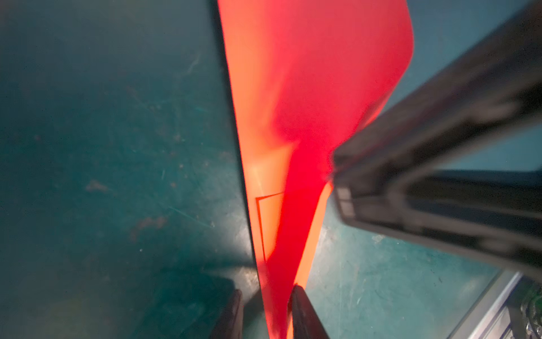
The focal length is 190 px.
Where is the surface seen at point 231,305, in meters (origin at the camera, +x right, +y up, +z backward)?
(-0.015, -0.050, -0.077)

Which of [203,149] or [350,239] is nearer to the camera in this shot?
[203,149]

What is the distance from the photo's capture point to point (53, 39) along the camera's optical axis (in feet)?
0.229

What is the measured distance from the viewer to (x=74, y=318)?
2.92 inches

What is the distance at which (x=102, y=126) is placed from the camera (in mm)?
75

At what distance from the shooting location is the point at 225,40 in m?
0.090

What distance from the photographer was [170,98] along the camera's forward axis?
0.084 m

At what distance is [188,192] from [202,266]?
34 millimetres

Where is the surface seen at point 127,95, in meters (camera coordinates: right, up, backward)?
(-0.058, 0.030, -0.078)

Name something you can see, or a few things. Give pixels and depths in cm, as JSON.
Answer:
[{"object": "desk", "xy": [117, 176], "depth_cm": 7.8}]

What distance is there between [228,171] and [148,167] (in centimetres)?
3.4

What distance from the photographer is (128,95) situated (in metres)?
0.078

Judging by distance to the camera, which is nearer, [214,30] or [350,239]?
[214,30]

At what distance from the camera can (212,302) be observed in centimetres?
9.3

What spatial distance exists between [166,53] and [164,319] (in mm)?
111

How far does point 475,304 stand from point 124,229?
0.972 ft

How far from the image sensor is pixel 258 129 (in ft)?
0.317
